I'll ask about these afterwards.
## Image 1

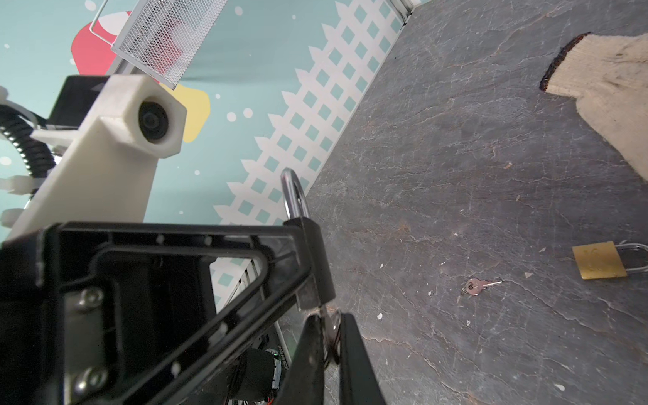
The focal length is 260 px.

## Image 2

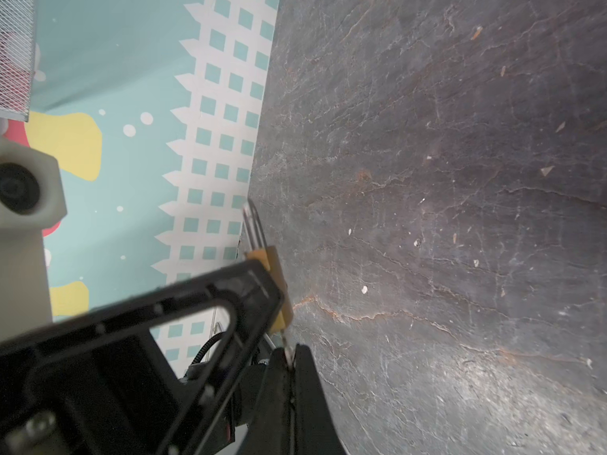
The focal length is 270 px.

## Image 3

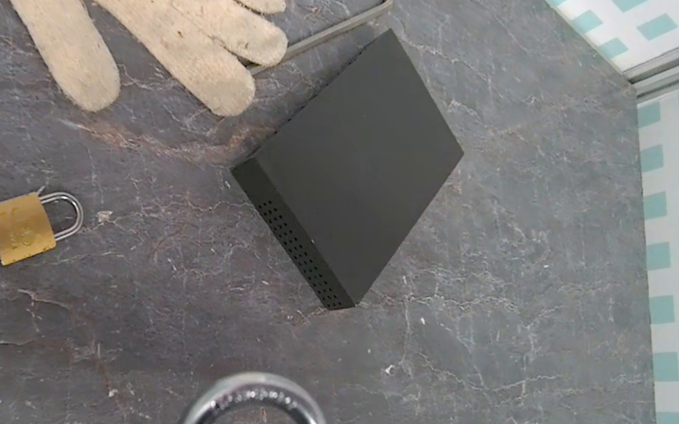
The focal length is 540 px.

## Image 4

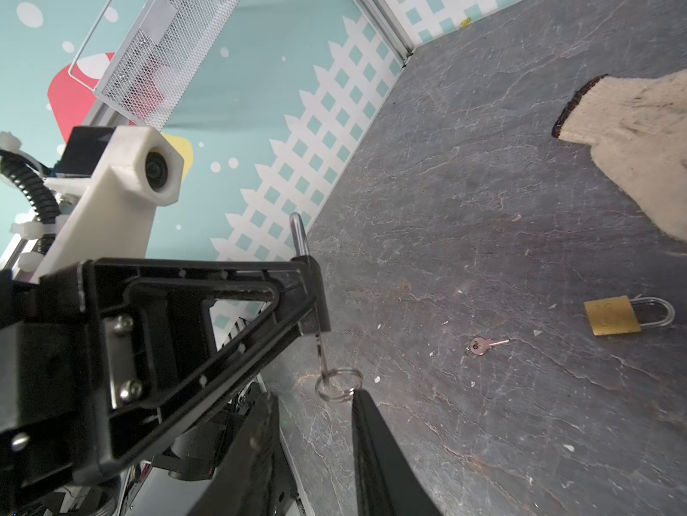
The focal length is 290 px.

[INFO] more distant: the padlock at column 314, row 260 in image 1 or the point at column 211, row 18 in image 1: The point at column 211, row 18 in image 1
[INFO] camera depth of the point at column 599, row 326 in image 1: 7.3 inches
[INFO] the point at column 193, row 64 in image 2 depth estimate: 19.7 inches
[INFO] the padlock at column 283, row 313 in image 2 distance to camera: 3.3 inches
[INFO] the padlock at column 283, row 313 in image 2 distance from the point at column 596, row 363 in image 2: 6.9 inches
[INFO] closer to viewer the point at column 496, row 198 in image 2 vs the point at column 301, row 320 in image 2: The point at column 496, row 198 in image 2
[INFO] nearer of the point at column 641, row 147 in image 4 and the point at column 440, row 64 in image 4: The point at column 641, row 147 in image 4
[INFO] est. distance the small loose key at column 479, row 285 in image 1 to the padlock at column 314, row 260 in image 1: 9.2 inches
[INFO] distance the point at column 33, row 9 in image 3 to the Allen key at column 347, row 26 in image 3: 8.5 inches
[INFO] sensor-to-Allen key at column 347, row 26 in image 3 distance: 15.4 inches
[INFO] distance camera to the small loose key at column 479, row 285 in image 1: 10.0 inches
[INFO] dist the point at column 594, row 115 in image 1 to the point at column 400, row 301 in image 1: 10.2 inches
